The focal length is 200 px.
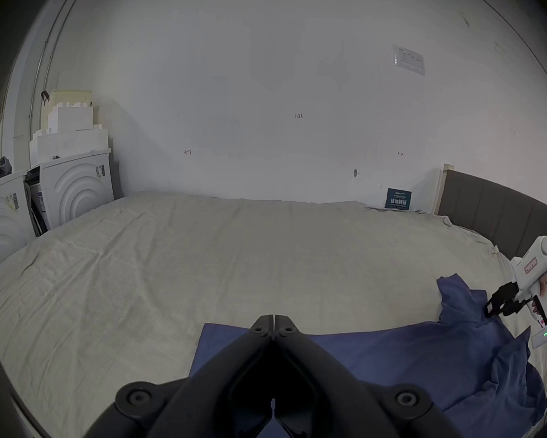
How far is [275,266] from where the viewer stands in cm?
44.1

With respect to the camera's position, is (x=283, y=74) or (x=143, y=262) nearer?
(x=143, y=262)

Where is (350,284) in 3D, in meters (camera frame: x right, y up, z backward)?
(0.166, -0.139, -0.385)

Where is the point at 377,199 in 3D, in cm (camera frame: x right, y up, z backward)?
(61.5, 12.3, -106.0)

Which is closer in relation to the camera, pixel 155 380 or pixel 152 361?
pixel 155 380

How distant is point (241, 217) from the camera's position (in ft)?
2.42

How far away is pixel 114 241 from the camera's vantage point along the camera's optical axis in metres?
0.49

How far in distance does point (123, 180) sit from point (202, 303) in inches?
53.93

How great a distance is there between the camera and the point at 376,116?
35.70 inches

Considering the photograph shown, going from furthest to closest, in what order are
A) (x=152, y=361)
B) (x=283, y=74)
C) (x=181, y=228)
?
1. (x=283, y=74)
2. (x=181, y=228)
3. (x=152, y=361)

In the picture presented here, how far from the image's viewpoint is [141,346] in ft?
0.69

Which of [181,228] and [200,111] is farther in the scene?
[200,111]

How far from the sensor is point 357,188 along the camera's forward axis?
1.05 metres

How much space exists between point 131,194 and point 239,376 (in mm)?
1377

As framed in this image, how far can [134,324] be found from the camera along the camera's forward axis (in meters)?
0.24

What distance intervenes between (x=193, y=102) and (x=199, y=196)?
569 millimetres

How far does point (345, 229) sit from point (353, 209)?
29.6 centimetres

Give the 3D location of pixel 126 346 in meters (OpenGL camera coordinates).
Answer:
(-0.228, -0.192, -0.201)

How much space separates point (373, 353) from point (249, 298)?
0.23m

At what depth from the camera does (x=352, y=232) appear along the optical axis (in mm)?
643

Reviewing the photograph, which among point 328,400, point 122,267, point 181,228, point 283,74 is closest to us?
point 328,400

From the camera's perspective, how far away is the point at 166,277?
37.1cm

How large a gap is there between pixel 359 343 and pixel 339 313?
70 mm
